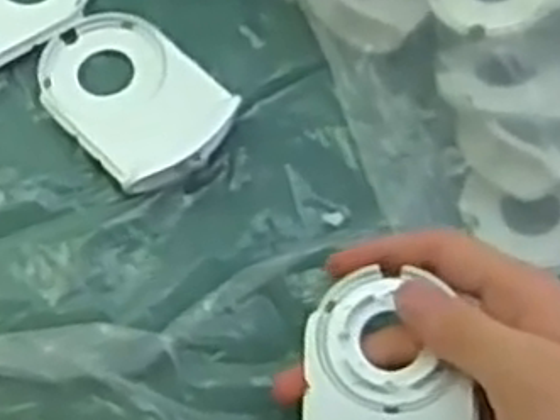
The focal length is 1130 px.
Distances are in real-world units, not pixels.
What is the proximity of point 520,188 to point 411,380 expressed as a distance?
0.099 metres

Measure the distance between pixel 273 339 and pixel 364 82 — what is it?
109mm

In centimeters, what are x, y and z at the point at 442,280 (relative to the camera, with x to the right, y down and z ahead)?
(5.7, 2.5, 39.7)

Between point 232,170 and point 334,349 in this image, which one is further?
point 232,170

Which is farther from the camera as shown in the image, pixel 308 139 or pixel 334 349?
pixel 308 139

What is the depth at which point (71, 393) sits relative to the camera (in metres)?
0.393

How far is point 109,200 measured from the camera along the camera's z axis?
444mm

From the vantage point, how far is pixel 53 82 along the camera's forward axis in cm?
46.4

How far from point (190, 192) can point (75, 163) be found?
0.048 meters

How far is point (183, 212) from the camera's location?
44.9 cm

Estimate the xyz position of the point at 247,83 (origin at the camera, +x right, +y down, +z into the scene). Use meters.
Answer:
(-0.013, -0.053, 0.473)

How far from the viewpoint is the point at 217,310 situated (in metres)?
0.419

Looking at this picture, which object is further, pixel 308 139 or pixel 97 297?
pixel 308 139

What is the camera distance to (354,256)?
1.353 feet

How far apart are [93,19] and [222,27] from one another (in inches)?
2.13

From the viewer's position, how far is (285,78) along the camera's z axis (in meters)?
0.476

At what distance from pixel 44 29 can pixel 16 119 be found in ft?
0.141

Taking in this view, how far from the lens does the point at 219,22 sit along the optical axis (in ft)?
1.576

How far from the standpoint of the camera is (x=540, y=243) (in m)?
0.447

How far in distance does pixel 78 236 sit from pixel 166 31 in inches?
4.13

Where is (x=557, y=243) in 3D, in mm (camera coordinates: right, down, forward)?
(108, 13, 445)
